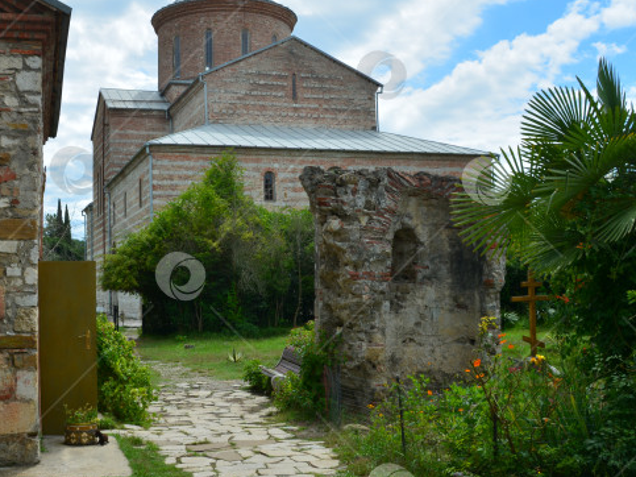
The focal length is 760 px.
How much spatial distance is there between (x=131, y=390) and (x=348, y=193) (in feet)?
12.0

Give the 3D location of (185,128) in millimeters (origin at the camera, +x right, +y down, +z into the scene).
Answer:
(-5605, -4630, 31494)

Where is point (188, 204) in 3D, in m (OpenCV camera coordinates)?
(-3.97, -1.03, 23.09)

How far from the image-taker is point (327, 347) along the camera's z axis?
385 inches

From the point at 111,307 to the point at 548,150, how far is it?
2498cm

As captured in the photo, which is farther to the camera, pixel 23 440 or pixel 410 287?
pixel 410 287

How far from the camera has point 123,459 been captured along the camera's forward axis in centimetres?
737

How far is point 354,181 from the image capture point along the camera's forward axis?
31.8 ft

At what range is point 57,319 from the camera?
330 inches

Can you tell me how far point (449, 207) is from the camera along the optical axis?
10.4m

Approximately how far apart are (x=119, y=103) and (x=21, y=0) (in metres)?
27.1

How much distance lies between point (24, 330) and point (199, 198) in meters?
16.1

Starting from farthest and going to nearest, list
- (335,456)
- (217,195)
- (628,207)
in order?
(217,195), (335,456), (628,207)

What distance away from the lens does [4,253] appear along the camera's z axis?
6.97 meters

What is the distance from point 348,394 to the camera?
969 centimetres

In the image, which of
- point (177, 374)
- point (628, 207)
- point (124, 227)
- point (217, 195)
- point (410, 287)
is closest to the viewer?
point (628, 207)

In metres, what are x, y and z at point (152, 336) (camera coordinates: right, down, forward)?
(-5.03, 2.97, 22.89)

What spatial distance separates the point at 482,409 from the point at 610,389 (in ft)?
3.29

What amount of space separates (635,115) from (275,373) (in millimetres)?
6878

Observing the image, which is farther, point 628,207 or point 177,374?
point 177,374

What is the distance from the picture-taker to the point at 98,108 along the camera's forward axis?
36.7 metres

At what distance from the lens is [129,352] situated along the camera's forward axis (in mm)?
9869

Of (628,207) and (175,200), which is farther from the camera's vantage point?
(175,200)
